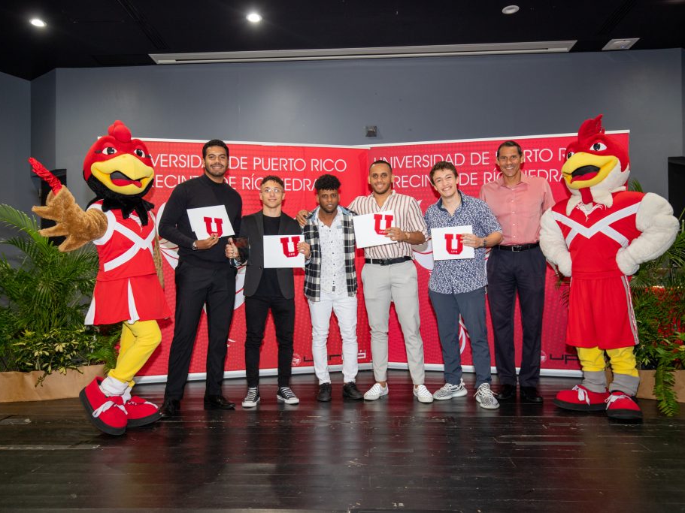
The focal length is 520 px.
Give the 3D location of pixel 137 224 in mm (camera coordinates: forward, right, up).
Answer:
(3468, -1364, 210)

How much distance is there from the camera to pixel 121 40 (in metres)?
6.14

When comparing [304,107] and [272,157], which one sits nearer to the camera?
[272,157]

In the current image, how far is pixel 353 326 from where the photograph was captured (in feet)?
13.8

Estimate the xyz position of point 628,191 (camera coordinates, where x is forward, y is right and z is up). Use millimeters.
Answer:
(3784, 2042, 461)

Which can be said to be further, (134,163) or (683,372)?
(683,372)

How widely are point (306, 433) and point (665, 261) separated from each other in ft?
10.5

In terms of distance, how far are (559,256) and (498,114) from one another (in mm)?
3507

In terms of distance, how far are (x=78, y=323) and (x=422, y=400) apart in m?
3.02

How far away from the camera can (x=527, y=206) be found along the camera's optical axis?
4.23 metres

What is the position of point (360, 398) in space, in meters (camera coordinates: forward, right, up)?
(4.17, 0.14, -1.13)

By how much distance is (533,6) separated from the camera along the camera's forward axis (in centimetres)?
552

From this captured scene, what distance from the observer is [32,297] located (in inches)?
170

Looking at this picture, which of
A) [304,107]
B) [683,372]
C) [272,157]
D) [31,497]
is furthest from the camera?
[304,107]

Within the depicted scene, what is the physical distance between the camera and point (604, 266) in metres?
3.69

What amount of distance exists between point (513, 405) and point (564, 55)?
4.89m

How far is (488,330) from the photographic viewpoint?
17.4 ft

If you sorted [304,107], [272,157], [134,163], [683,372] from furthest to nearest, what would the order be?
[304,107]
[272,157]
[683,372]
[134,163]

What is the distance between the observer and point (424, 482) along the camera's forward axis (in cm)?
258

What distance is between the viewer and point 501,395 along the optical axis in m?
4.21

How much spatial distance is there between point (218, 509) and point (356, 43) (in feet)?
18.4

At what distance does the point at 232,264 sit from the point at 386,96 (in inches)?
151

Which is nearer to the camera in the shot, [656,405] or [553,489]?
[553,489]
